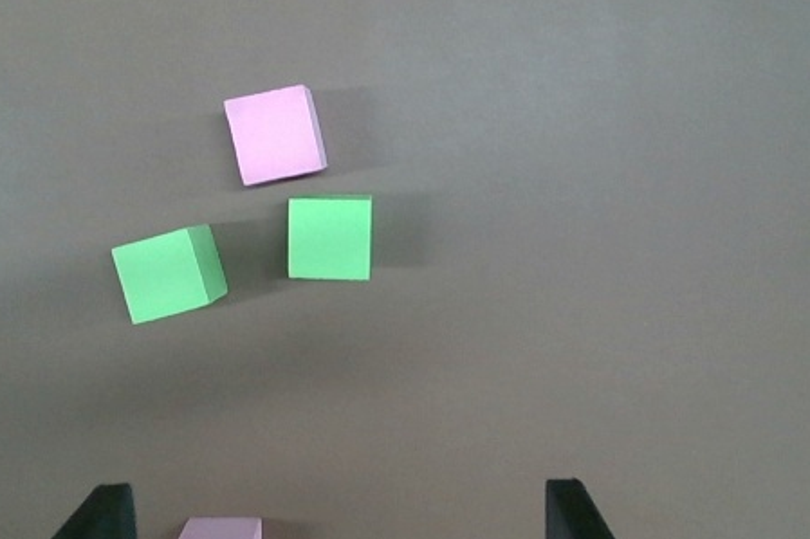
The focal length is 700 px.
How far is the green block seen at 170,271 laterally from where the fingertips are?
left: 14.6 cm
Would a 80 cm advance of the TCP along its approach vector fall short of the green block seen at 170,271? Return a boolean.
false
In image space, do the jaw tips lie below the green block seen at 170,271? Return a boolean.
true
